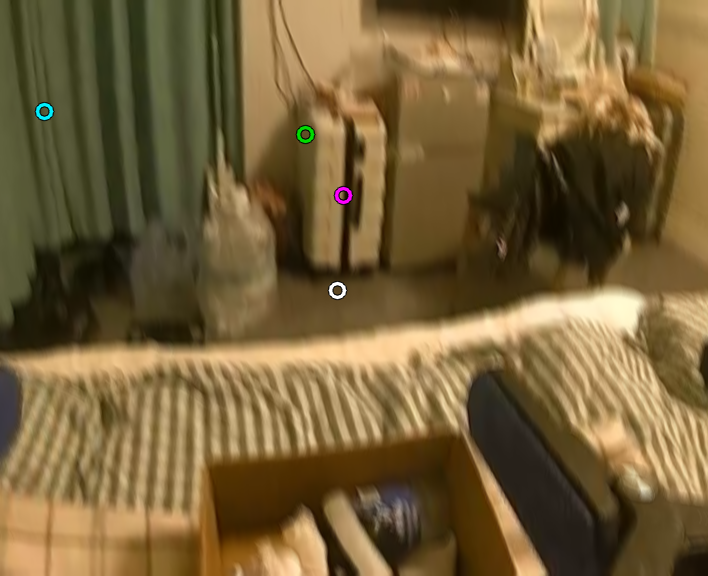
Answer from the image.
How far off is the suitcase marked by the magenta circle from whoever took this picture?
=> Somewhere near 1.94 m.
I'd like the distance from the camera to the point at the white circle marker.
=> I'd say 2.04 m.
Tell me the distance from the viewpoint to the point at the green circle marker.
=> 1.95 m, roughly.
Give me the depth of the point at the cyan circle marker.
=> The point at the cyan circle marker sits about 1.79 m away.
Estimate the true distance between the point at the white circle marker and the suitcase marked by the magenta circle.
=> It's about 0.35 m.
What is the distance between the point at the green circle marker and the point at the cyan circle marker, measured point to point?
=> Straight line: 1.04 m.
